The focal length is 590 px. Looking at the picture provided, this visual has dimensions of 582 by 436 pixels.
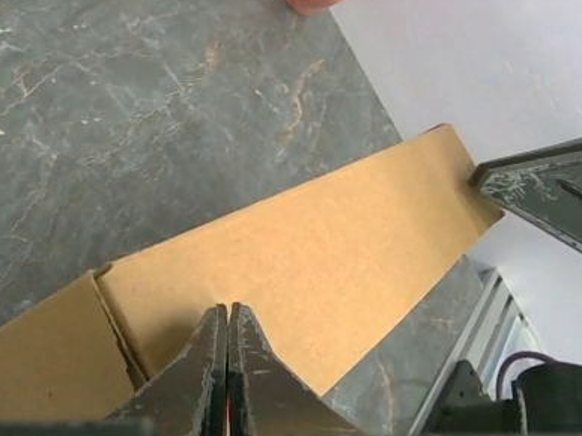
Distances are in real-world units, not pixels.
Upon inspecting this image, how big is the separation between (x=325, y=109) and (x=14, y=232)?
38.6 centimetres

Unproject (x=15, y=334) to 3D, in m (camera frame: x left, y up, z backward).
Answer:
(0.077, -0.032, -0.156)

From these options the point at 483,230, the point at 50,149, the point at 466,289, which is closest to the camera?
the point at 483,230

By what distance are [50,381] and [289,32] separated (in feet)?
1.778

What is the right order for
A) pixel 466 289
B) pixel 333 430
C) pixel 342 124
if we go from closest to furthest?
pixel 333 430, pixel 342 124, pixel 466 289

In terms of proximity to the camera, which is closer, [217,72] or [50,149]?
[50,149]

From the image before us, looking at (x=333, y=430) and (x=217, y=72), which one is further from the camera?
(x=217, y=72)

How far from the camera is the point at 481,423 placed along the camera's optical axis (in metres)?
0.515

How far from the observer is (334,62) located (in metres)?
0.684

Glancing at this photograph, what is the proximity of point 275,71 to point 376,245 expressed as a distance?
1.282 ft

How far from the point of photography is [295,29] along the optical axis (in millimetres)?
643

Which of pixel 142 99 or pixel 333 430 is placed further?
pixel 142 99

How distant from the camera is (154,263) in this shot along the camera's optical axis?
0.146m

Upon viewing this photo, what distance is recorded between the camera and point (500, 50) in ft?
2.293

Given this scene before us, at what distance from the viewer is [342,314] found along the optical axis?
19.2 cm

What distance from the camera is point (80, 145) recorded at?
36.9cm

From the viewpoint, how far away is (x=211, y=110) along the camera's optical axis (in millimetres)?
483

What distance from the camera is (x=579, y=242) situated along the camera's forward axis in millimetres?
296

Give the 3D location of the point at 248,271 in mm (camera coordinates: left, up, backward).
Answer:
(12, -15, -169)

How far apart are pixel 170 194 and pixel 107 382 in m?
0.282

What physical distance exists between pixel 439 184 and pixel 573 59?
1.551ft

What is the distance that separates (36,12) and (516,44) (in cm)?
52.2

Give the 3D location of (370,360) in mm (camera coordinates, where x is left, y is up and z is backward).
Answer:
(-69, -124, -518)
